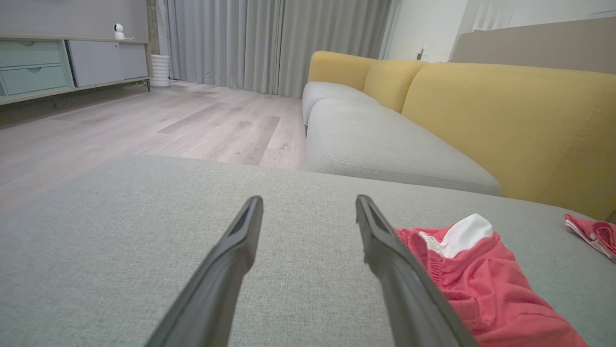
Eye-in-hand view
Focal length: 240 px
3D dist the yellow backrest at (506,121) to the point at (277,38)	324.3 centimeters.
depth to the yellow backrest at (506,121)	76.1 centimeters.
the point at (169,270) depth	21.7 centimeters.
nearer of the point at (382,19) and the point at (410,103)	The point at (410,103).
